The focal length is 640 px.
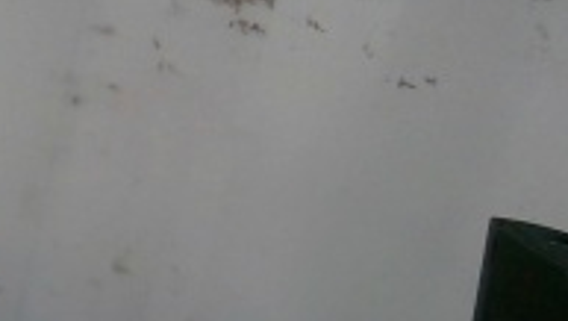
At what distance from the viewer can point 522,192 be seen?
0.939ft

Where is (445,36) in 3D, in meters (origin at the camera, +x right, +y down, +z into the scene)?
(0.062, -0.049, 0.276)

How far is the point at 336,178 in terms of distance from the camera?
27.9cm

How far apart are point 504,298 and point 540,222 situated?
0.206 meters

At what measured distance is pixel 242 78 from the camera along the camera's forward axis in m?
0.270

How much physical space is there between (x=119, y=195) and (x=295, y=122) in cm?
8.2

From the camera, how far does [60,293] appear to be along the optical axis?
0.900ft

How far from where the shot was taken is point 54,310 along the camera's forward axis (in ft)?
0.903

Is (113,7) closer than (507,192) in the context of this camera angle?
Yes

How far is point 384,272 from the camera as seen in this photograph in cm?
28.5

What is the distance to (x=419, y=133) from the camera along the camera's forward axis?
280 millimetres

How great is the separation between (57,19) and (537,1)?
192mm

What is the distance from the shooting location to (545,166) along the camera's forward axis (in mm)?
286

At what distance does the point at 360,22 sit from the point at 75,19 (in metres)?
0.117

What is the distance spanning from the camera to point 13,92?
0.263m

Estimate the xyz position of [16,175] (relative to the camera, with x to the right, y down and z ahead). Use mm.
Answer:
(-118, 6, 267)

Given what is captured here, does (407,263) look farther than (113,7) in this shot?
Yes

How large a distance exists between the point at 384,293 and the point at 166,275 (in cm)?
9.5

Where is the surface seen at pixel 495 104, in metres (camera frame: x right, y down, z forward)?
(0.083, -0.022, 0.281)

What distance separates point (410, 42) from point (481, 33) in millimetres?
27
